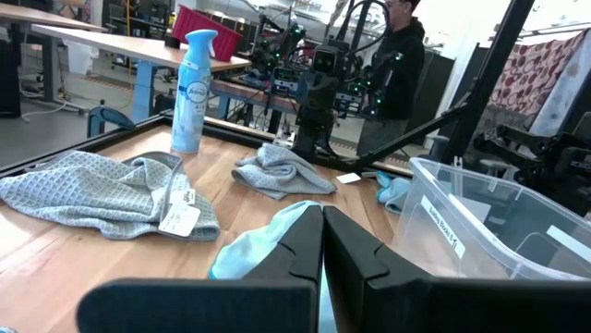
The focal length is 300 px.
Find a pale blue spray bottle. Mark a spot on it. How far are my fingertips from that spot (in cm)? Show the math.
Where the fingertips would meet: at (325, 221), depth ~ 11.0 cm
Pale blue spray bottle: at (191, 88), depth ~ 57.4 cm
Forward = object depth - fingertip depth = 57.4 - 11.0 = 46.4 cm
Right of the fingertips ~ -21.4 cm
Down from the fingertips ~ -17.4 cm
Distance = sqrt(forward**2 + right**2 + down**2) = sqrt(46.4**2 + (-21.4)**2 + (-17.4)**2) = 54.0 cm
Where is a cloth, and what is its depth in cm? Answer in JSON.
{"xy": [85, 190], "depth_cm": 35.7}
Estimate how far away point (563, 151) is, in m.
0.608
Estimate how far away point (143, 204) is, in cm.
38.3
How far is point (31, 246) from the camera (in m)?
0.301
